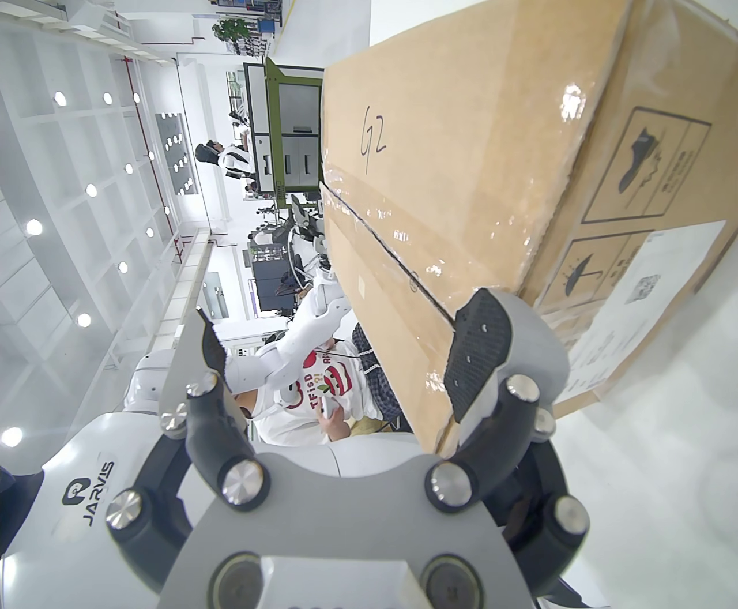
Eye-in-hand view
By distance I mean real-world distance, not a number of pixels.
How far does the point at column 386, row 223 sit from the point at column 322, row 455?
17.1 in.
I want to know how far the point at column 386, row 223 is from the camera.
7.5 in.
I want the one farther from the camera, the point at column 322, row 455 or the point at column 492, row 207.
The point at column 322, row 455.
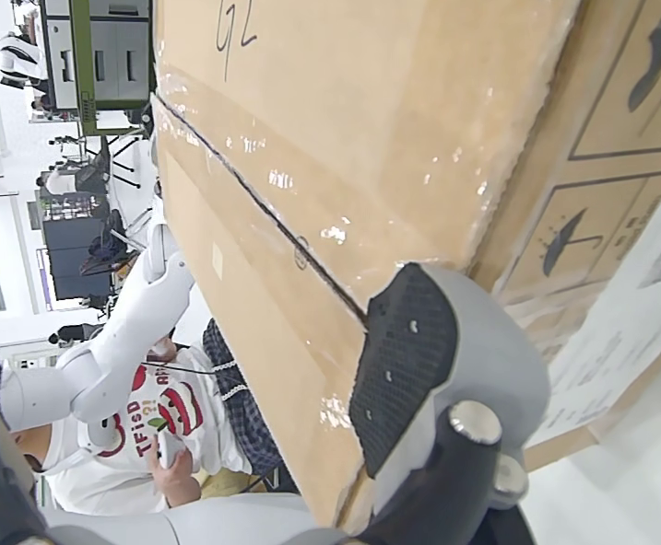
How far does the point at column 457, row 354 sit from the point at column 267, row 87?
5.1 in.
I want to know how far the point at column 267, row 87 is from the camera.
6.7 in.
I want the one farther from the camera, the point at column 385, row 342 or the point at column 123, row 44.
The point at column 123, row 44.
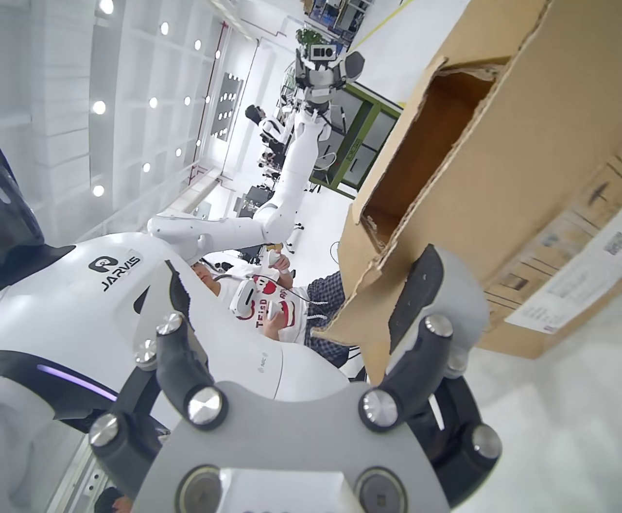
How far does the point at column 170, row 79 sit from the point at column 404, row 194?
244.3 in.
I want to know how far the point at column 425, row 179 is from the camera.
16.3 in.
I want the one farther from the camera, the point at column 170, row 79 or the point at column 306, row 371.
The point at column 170, row 79.
